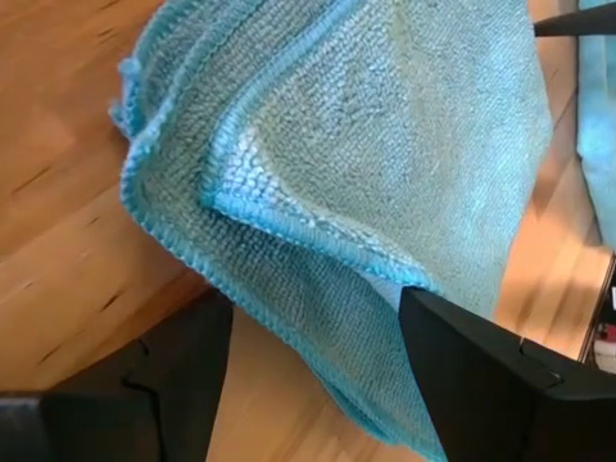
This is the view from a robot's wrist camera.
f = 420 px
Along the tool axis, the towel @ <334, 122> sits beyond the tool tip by 26 mm.
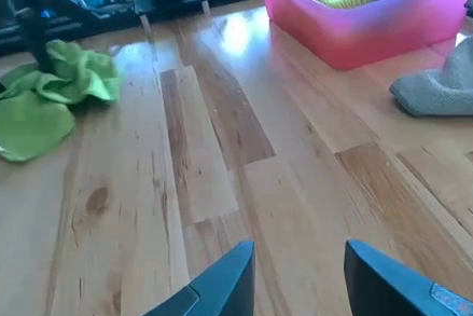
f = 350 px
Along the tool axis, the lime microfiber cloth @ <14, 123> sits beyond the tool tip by 262 mm.
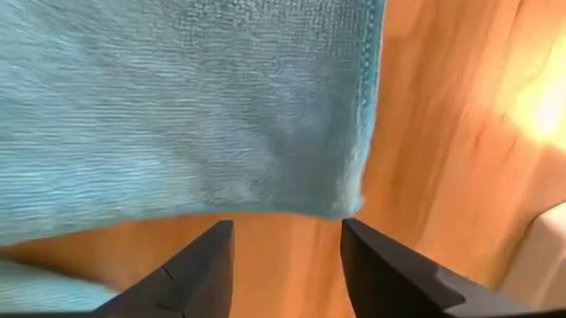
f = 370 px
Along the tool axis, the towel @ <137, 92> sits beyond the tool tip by 35 mm.
